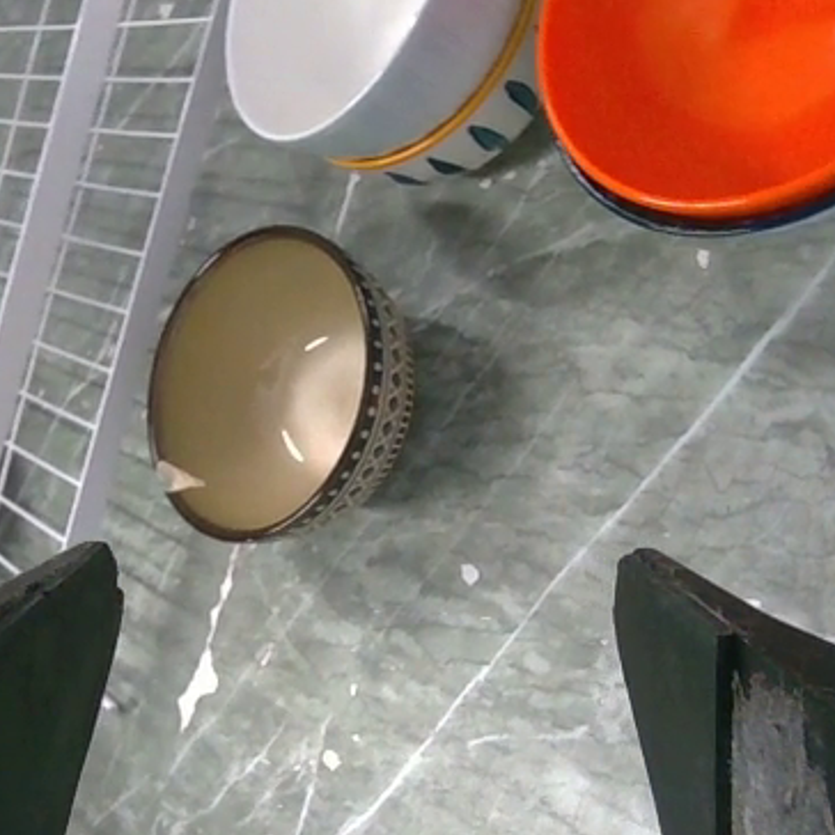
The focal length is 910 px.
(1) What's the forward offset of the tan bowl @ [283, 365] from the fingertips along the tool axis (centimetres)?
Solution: 17.7
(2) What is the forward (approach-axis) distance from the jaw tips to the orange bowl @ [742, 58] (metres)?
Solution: 0.158
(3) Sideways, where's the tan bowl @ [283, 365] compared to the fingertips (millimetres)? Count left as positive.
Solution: 45
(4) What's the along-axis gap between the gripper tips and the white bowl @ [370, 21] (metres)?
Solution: 0.204
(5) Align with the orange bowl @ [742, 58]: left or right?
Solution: right
